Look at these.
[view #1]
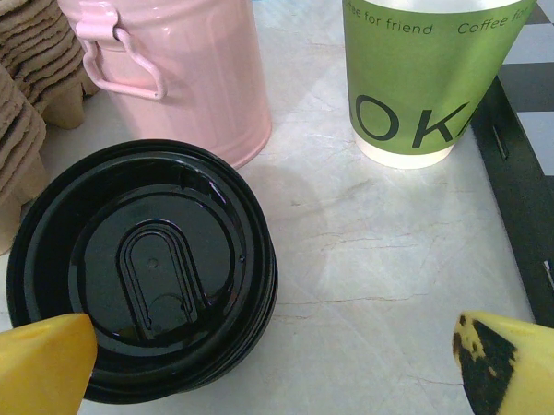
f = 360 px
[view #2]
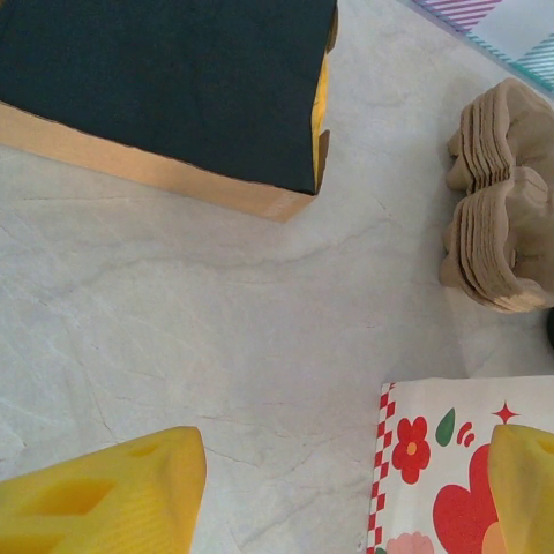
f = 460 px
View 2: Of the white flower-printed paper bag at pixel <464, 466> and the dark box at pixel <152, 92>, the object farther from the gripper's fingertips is the dark box.
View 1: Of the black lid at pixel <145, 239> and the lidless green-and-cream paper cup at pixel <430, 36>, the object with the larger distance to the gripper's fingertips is the lidless green-and-cream paper cup.
